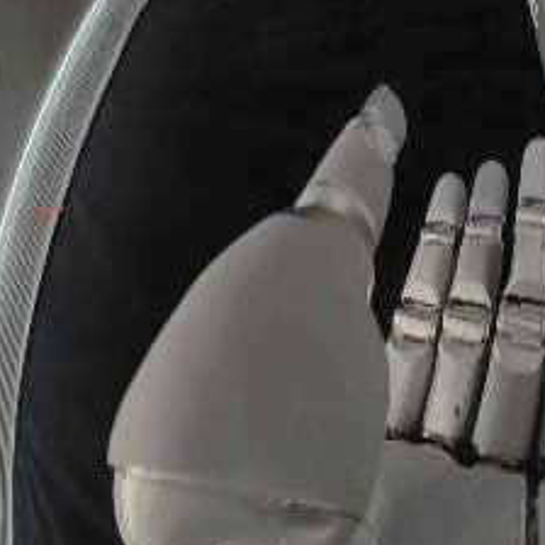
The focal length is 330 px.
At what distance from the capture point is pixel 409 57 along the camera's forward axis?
24.65 inches

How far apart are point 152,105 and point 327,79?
1.993 feet

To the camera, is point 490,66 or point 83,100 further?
point 83,100

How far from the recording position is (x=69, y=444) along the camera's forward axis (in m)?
0.803

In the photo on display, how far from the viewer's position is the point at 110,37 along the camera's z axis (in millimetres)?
1272

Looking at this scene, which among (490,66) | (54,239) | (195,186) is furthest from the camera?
(54,239)

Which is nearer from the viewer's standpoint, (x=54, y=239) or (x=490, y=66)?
(x=490, y=66)

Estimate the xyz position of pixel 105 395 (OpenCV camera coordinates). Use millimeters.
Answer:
(-416, 239, 768)

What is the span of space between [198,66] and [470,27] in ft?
2.556

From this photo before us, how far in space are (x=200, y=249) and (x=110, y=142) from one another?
62.0cm

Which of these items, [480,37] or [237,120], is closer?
[480,37]

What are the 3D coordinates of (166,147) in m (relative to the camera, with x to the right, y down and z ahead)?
(-0.305, -0.273, 0.905)

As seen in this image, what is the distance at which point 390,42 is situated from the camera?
0.660 meters

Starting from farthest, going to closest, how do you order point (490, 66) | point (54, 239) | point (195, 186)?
point (54, 239) > point (195, 186) > point (490, 66)

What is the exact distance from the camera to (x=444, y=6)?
2.040 feet

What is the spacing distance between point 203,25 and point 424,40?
0.766 metres

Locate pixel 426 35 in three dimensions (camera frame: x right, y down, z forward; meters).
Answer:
(0.332, -0.435, 0.622)

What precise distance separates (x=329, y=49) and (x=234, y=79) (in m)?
0.271

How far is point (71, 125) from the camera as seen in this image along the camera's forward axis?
3.845 feet

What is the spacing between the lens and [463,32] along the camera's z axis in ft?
1.902

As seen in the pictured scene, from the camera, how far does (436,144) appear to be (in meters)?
0.546

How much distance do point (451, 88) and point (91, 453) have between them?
1.064m

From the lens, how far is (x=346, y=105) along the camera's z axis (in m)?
0.663
